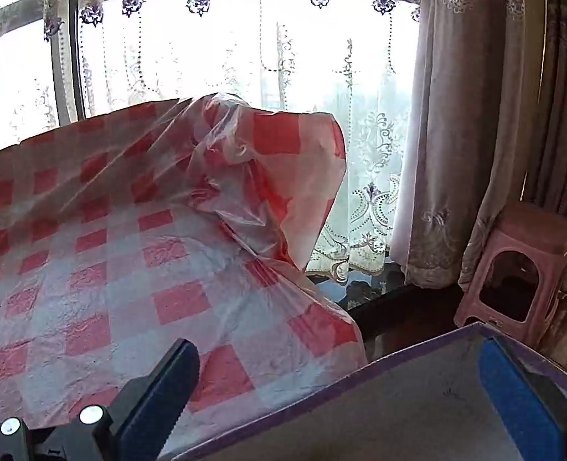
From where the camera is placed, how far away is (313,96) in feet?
2.88

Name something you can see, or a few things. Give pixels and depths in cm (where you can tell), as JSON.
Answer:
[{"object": "pink stool", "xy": [524, 259]}, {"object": "hump", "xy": [252, 170], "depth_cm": 39.8}]

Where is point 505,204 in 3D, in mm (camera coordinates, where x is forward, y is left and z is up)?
(993, -756, 98)

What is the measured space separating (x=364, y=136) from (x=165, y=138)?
63.7 centimetres

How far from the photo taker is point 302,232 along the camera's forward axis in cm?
44.8

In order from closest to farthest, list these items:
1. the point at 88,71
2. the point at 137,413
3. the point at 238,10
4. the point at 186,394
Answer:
the point at 137,413 < the point at 186,394 < the point at 88,71 < the point at 238,10

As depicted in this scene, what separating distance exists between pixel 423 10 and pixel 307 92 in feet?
1.57

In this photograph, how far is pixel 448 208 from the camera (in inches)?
39.03

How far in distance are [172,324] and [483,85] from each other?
3.137 ft

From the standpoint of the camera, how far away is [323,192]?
43.2 centimetres

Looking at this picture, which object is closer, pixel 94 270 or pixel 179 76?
pixel 94 270

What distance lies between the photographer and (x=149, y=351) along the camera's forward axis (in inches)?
11.44

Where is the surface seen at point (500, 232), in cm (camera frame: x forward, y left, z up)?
(92.3, -67.9, 0.0)

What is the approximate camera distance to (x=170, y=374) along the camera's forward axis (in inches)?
3.56

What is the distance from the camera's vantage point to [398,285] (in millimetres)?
1270

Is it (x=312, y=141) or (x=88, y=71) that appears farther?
(x=88, y=71)

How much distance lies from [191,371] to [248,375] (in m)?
0.17

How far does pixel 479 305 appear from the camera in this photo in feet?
3.41
